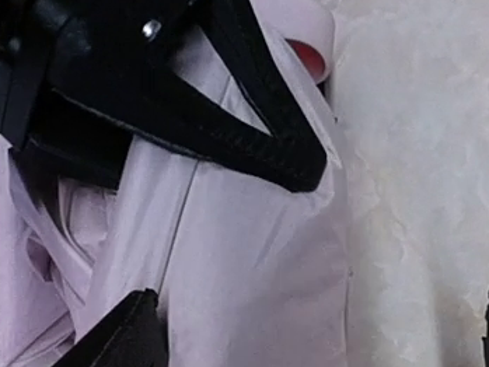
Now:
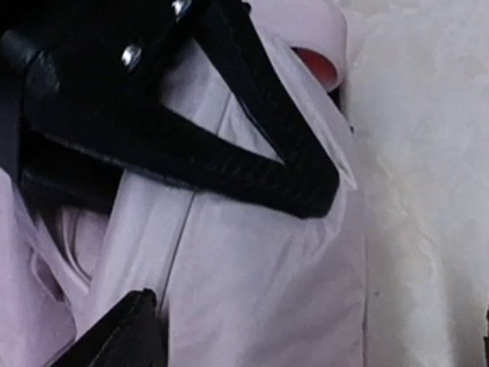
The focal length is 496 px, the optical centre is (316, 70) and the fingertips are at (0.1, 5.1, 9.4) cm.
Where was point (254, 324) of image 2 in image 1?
[248, 291]
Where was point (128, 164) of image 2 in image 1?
[138, 130]
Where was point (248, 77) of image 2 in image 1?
[250, 61]
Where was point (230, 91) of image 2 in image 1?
[230, 74]
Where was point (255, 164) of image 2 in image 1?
[254, 137]
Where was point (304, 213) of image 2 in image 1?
[295, 187]
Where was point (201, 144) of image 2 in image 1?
[207, 115]
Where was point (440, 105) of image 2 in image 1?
[415, 101]
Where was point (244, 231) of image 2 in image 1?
[242, 200]
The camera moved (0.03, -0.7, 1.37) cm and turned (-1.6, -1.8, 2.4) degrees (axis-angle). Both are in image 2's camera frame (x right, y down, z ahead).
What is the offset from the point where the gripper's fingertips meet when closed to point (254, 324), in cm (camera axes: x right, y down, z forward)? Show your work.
Match in image 1: (248, 291)
Lens distortion: too large to triangulate
Depth ≈ 10.3 cm
Right of the camera ≈ -1.4 cm
Down from the camera ≈ 5.8 cm
From the fingertips = (right, down, depth) - fingertips = (-1.4, 5.8, 10.3) - (0.1, 5.1, 9.4) = (-1.5, 0.7, 0.9) cm
Would closing now pinch that exact spot? maybe
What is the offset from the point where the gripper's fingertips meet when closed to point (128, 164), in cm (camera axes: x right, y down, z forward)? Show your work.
Match in image 1: (138, 130)
Lens distortion: too large to triangulate
Depth ≈ 10.3 cm
Right of the camera ≈ -4.2 cm
Down from the camera ≈ 2.1 cm
From the fingertips = (right, down, depth) - fingertips = (-4.2, 2.1, 10.3) - (0.1, 5.1, 9.4) = (-4.3, -3.0, 0.9) cm
Would closing now pinch that exact spot? no
